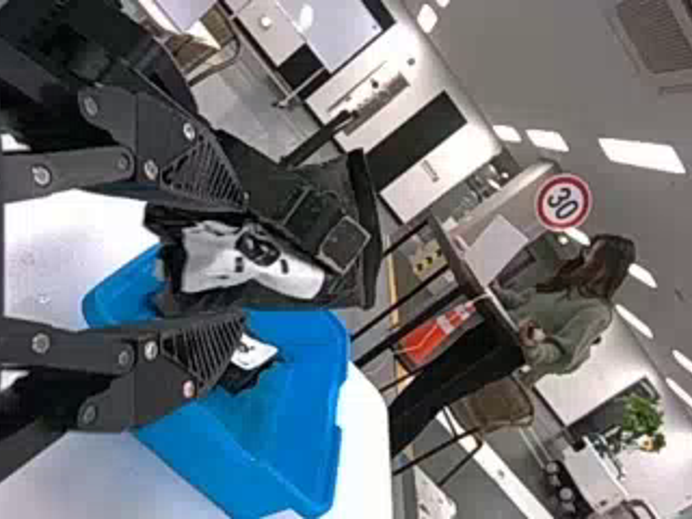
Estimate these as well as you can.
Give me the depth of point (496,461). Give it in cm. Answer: 394.1 cm
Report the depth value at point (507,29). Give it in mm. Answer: 4507 mm
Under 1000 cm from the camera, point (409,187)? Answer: yes
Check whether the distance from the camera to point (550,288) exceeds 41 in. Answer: yes
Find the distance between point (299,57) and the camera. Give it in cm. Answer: 669.8 cm
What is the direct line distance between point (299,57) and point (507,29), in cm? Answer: 318.6 cm
